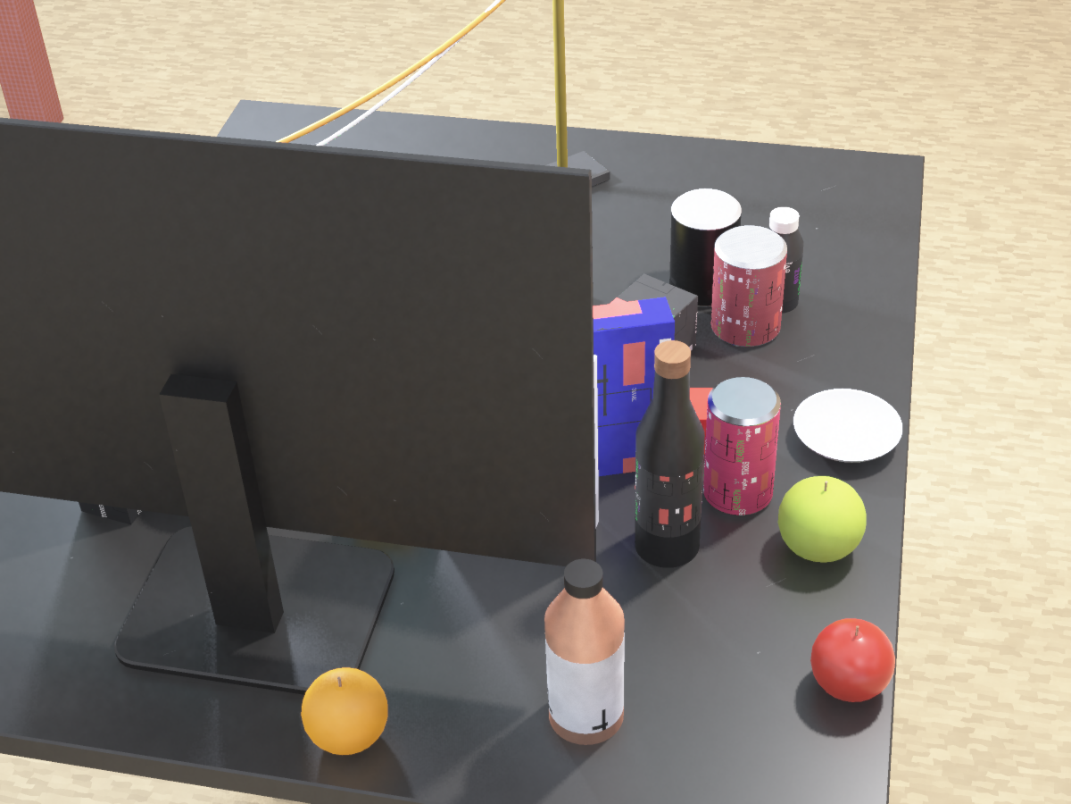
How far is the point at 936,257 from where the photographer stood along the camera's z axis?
3259 mm

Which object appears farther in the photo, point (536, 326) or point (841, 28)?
point (841, 28)

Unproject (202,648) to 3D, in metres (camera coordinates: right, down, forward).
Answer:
(-0.291, 0.215, 1.418)

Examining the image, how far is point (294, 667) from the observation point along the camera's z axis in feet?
4.588

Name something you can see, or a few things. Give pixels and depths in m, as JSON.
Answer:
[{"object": "can", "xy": [699, 238], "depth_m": 1.708}, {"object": "bowl", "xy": [848, 425], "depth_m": 1.615}]

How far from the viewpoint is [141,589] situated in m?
1.487

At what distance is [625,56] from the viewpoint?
12.805 feet

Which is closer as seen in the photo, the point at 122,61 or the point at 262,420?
the point at 262,420

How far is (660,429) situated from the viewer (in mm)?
1387

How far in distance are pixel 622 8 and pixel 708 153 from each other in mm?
2193

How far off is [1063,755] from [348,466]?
1.460 m

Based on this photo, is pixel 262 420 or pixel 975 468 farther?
pixel 975 468

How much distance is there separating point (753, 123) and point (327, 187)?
2653 millimetres

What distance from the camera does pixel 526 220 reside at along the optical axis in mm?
1110

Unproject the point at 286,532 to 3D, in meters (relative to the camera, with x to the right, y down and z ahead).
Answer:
(-0.235, 0.123, 1.535)

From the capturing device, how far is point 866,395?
1.624 meters

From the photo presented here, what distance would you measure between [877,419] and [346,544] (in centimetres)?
53.8

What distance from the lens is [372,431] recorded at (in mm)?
1276
